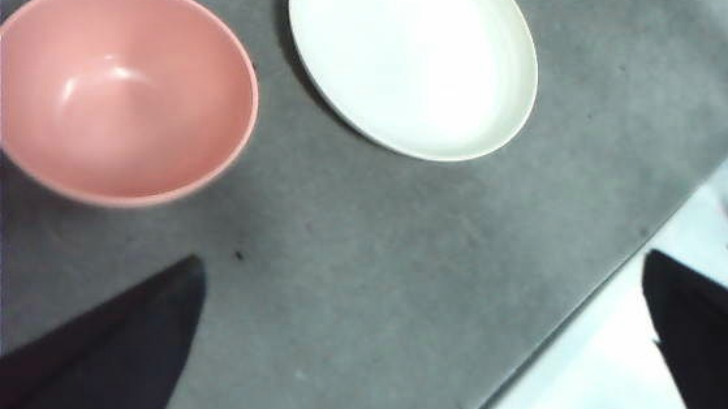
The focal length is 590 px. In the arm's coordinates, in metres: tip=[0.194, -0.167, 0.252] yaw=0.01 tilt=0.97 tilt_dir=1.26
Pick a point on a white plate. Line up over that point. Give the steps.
White plate: pixel (414, 42)
Where the gripper would land: (243, 399)
Error right in the picture ≈ 0.089 m
Error up in the picture ≈ 0.250 m
Picture right, in the arm's axes = (cos(yaw), sin(yaw)) = (cos(0.01), sin(0.01)) = (1.000, 0.010)
Picture up, in the arm's axes = (-sin(yaw), cos(yaw)) = (-0.010, 1.000)
Move = error right × picture right + error up × picture up = 0.089 × (1.000, 0.010) + 0.250 × (-0.010, 1.000) = (0.086, 0.251) m
Goal = tip + move = (0.194, -0.167) + (0.086, 0.251) = (0.280, 0.084) m
Length of the move = √(0.086² + 0.251²) = 0.265 m
Lined up to begin with (within 0.02 m)? 0.265 ≥ 0.02, so no
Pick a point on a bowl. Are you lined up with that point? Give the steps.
Bowl: pixel (128, 86)
Where the gripper would land: (243, 399)
Error right in the picture ≈ -0.090 m
Error up in the picture ≈ 0.159 m
Picture right, in the arm's axes = (cos(yaw), sin(yaw)) = (cos(0.01), sin(0.01)) = (1.000, 0.010)
Picture up, in the arm's axes = (-sin(yaw), cos(yaw)) = (-0.010, 1.000)
Move = error right × picture right + error up × picture up = -0.090 × (1.000, 0.010) + 0.159 × (-0.010, 1.000) = (-0.092, 0.158) m
Goal = tip + move = (0.194, -0.167) + (-0.092, 0.158) = (0.102, -0.009) m
Length of the move = √((-0.092)² + 0.158²) = 0.183 m
Lined up (within 0.02 m)? 0.183 ≥ 0.02, so no
